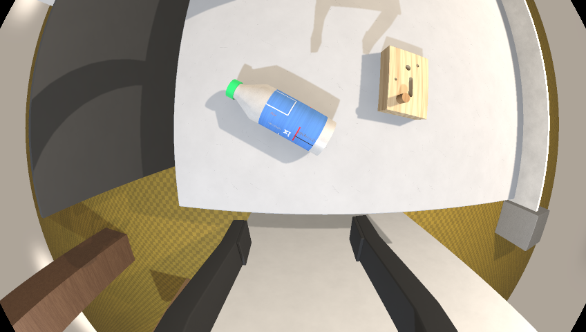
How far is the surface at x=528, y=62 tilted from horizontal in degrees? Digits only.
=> 90
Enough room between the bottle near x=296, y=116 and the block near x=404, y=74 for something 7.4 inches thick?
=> nope
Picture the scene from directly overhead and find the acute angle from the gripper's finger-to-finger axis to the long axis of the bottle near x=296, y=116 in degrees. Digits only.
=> 31
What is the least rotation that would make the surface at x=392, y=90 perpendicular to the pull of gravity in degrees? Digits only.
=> 1
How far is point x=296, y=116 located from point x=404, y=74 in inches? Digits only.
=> 7.9
